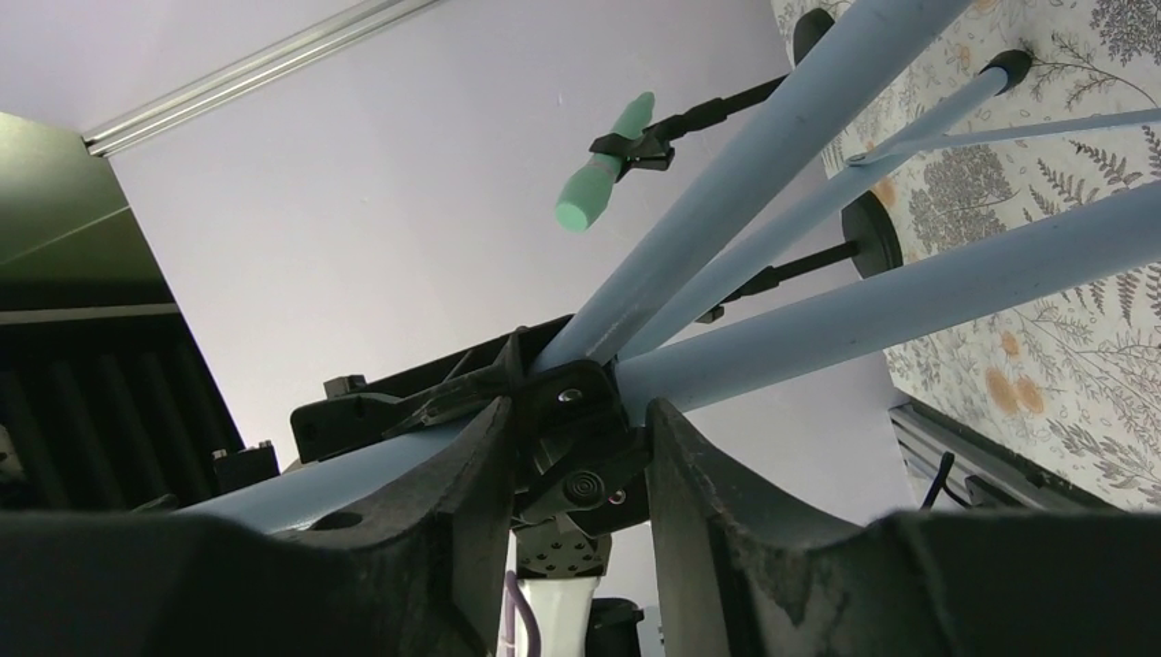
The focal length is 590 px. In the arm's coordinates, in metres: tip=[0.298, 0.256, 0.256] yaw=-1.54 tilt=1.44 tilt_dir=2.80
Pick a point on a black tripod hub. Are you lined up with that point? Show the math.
Black tripod hub: at (574, 424)
Where the gripper would land if lowered vertically: (804, 337)
Offset right in the picture: about -0.001 m
Offset up in the picture: about 0.007 m (measured in the arm's xy plane; from this camera angle, the point appears below the landing spot)
Picture right, in the arm's axes = (cos(yaw), sin(yaw)) = (cos(-1.54), sin(-1.54)) = (0.031, -1.000)
Picture up, in the arm's axes = (-sin(yaw), cos(yaw)) = (1.000, 0.031)
Move = offset right * picture right + offset up * picture up = -0.001 * (0.031, -1.000) + 0.007 * (1.000, 0.031) = (0.007, 0.001) m
New position = tip + move = (0.298, 0.256) + (0.007, 0.001) = (0.305, 0.257) m
Length of the move = sqrt(0.007^2 + 0.001^2) = 0.007 m
Lined up (within 0.02 m)? 0.007 < 0.02, so yes
